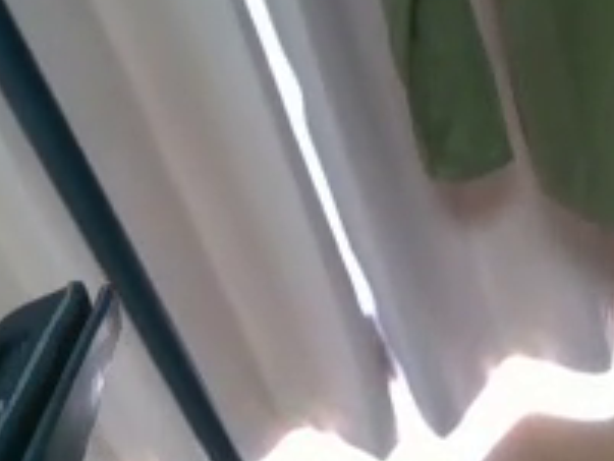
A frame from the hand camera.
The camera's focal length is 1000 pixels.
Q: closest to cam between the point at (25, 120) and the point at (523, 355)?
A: the point at (25, 120)
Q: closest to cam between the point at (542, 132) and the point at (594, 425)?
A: the point at (542, 132)
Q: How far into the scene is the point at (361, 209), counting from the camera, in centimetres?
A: 91.8 centimetres
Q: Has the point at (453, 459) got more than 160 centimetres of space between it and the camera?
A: no
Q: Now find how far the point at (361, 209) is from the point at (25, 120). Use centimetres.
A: 46.2 centimetres
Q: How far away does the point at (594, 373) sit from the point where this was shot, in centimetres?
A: 104.7 centimetres
